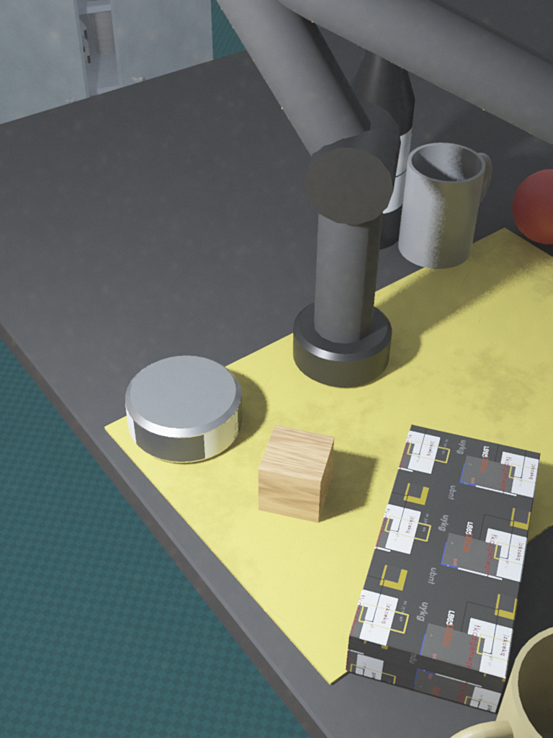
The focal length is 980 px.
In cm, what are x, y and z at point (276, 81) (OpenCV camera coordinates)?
(0.0, -18.2, 62.3)

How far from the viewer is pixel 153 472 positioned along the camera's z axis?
2.312 ft

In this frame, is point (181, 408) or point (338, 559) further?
point (181, 408)

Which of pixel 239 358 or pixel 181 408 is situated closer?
pixel 181 408

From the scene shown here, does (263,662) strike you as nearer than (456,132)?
Yes

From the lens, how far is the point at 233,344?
812 millimetres

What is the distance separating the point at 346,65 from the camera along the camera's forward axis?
1190mm

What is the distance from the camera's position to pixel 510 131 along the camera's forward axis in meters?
1.075

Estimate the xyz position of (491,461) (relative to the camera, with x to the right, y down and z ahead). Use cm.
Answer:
(14.5, 6.2, 66.2)

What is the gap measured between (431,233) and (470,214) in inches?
1.46

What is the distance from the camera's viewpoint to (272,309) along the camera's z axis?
2.773ft

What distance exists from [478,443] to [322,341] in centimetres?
15.2

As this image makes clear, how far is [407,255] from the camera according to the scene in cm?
89.4

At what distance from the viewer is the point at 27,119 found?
3.568 ft

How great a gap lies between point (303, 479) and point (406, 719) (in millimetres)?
162

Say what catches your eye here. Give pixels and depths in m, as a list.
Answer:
- box (447, 568): 0.597 m
- can (183, 408): 0.703 m

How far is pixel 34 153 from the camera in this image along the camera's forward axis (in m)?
1.034

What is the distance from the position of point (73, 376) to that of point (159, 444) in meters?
0.125
